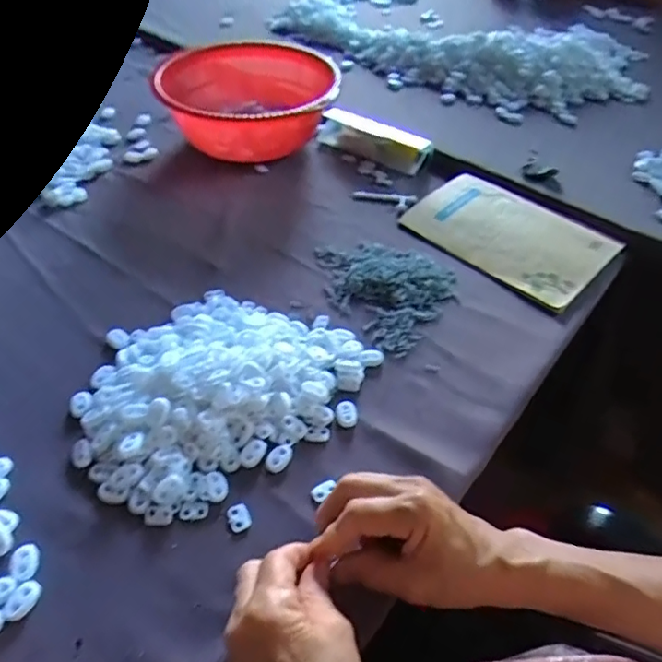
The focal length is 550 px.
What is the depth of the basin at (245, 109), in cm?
74.7
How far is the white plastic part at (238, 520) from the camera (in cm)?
38.4
